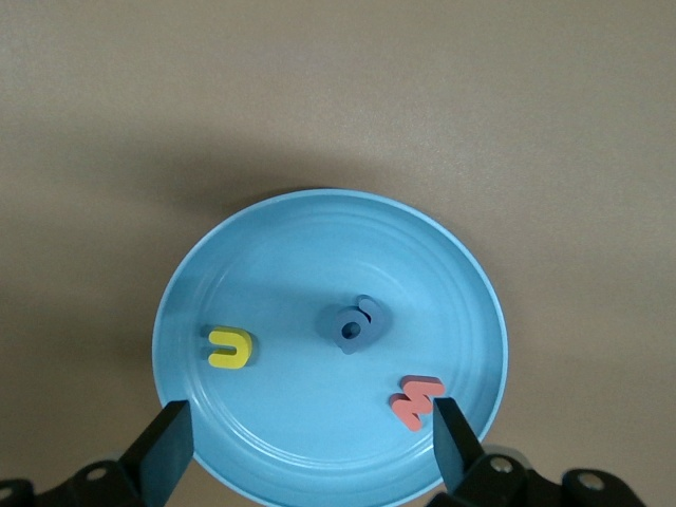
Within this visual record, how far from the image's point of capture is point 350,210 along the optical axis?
0.721ft

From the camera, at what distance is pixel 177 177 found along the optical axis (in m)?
0.231

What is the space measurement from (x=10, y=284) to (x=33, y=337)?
0.115ft

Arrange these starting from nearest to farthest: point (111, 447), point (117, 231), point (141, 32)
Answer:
point (141, 32)
point (117, 231)
point (111, 447)

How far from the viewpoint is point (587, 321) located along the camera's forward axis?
0.812 ft

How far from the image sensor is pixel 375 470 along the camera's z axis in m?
0.253

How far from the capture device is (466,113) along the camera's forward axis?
0.732 ft

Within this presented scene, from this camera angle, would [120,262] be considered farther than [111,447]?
No

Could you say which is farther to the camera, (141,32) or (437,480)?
(437,480)

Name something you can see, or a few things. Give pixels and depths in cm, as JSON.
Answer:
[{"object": "sky blue plate", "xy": [317, 243], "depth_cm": 23.0}, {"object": "blue letter", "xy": [357, 323], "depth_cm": 23.5}]

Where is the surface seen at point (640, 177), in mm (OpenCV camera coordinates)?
(171, -44, 230)

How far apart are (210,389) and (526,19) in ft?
0.895

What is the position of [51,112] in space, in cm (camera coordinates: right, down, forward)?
(-15.9, -7.9, 22.3)

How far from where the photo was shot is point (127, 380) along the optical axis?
25.6cm

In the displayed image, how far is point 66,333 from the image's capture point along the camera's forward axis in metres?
0.250

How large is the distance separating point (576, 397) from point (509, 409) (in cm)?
4.3

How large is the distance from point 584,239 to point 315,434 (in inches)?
7.89

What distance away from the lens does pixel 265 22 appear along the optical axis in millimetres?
214
